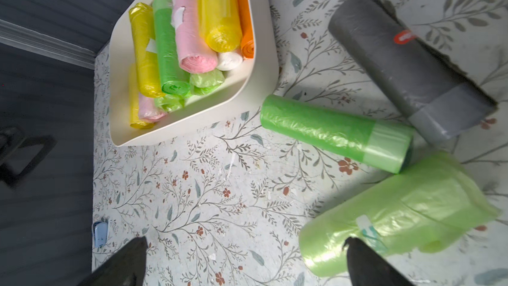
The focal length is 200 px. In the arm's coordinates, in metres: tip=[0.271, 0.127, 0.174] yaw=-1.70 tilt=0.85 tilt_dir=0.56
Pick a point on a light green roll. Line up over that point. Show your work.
Light green roll: pixel (418, 209)
Going straight down, the gripper lands at: (335, 202)
Error right in the image ≈ 0.071 m
Error up in the image ≈ 0.008 m (measured in the arm's xy plane; from this camera angle, the point appears below the landing spot)
Image right, in the arm's axes = (cos(yaw), sin(yaw)) = (cos(-1.70), sin(-1.70)) = (-0.129, -0.992)
Image up, in the arm's axes = (-sin(yaw), cos(yaw)) = (0.992, -0.129)
Move = error right * image right + error up * image up = 0.071 * (-0.129, -0.992) + 0.008 * (0.992, -0.129) = (-0.001, -0.071) m
Goal = tip + move = (0.271, 0.127) + (-0.001, -0.071) = (0.270, 0.056) m
Distance to move = sqrt((-0.001)^2 + (-0.071)^2) = 0.071 m
Lined up before the move (within 0.02 m)? 0.071 >= 0.02, so no
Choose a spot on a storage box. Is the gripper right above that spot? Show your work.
Storage box: pixel (250, 83)
Going straight down, the gripper lands at: (335, 202)
Error right in the image ≈ -0.063 m
Error up in the image ≈ 0.121 m
Image right, in the arm's axes = (cos(yaw), sin(yaw)) = (cos(-1.70), sin(-1.70)) = (-0.129, -0.992)
Image up, in the arm's axes = (-sin(yaw), cos(yaw)) = (0.992, -0.129)
Move = error right * image right + error up * image up = -0.063 * (-0.129, -0.992) + 0.121 * (0.992, -0.129) = (0.128, 0.047) m
Goal = tip + move = (0.271, 0.127) + (0.128, 0.047) = (0.399, 0.174) m
Distance to move = sqrt(0.128^2 + 0.047^2) = 0.136 m
Lined up (within 0.02 m)? 0.136 >= 0.02, so no
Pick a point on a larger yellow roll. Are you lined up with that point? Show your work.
Larger yellow roll: pixel (220, 25)
Going straight down, the gripper lands at: (335, 202)
Error right in the image ≈ -0.099 m
Error up in the image ≈ 0.192 m
Image right, in the arm's axes = (cos(yaw), sin(yaw)) = (cos(-1.70), sin(-1.70)) = (-0.129, -0.992)
Image up, in the arm's axes = (-sin(yaw), cos(yaw)) = (0.992, -0.129)
Move = error right * image right + error up * image up = -0.099 * (-0.129, -0.992) + 0.192 * (0.992, -0.129) = (0.203, 0.073) m
Goal = tip + move = (0.271, 0.127) + (0.203, 0.073) = (0.474, 0.200) m
Distance to move = sqrt(0.203^2 + 0.073^2) = 0.216 m
Lined up (within 0.02 m)? 0.216 >= 0.02, so no
